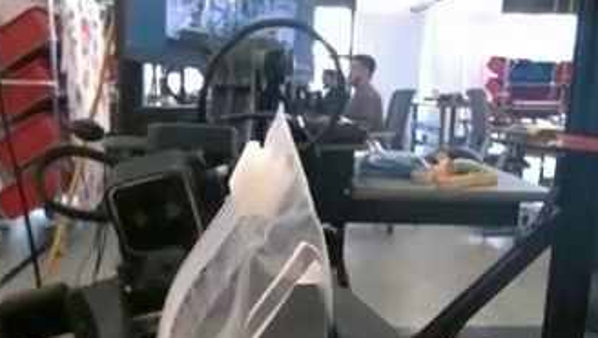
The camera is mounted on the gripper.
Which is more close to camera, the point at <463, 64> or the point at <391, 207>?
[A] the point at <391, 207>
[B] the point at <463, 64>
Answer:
A
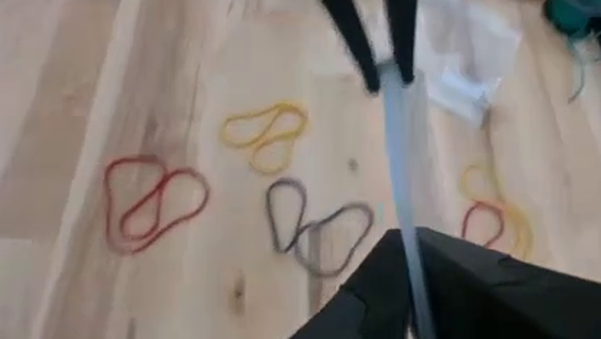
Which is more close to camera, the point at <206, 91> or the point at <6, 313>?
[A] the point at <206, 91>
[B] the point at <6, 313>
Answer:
B
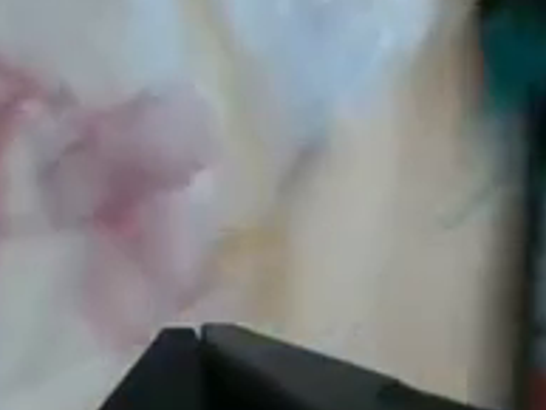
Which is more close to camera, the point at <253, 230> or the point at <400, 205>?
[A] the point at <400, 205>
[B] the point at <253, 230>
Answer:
B
